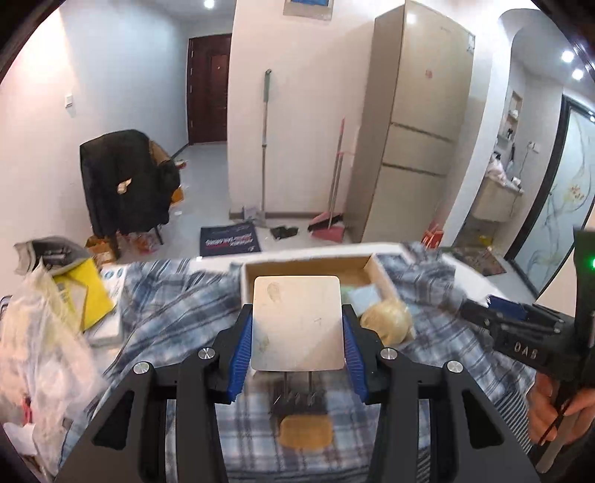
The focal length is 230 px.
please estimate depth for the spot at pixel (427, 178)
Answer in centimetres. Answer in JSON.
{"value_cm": 122.9}
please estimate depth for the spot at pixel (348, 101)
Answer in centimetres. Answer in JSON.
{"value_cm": 131.5}
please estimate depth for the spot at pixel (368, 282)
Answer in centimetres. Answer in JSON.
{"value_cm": 41.1}
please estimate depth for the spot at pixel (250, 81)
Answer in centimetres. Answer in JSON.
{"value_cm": 117.4}
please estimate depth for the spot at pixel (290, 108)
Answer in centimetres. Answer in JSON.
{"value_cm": 132.7}
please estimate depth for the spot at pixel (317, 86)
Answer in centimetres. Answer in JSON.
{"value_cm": 123.7}
